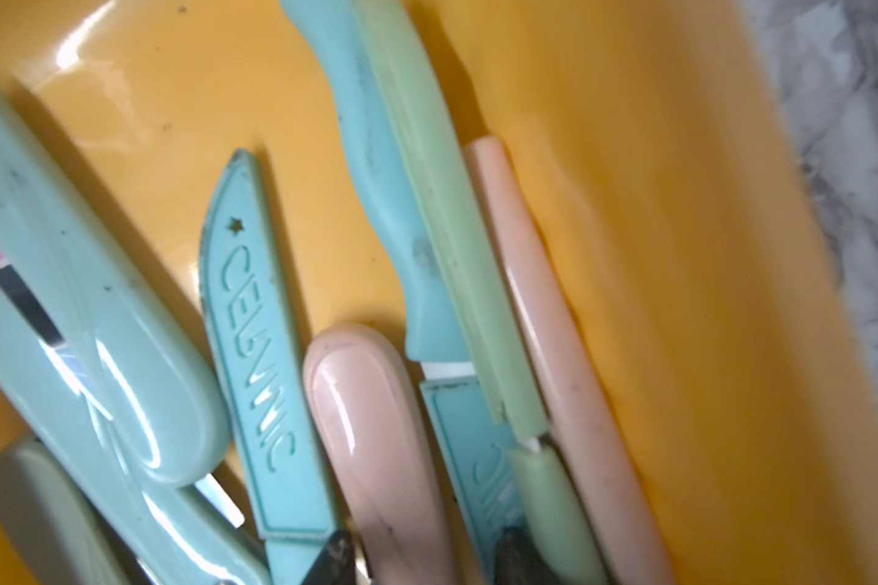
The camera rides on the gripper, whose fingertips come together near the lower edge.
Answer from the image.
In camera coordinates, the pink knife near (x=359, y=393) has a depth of 8.8 centimeters.
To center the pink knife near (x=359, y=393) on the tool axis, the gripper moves 1.2 centimeters left and 3.6 centimeters up.
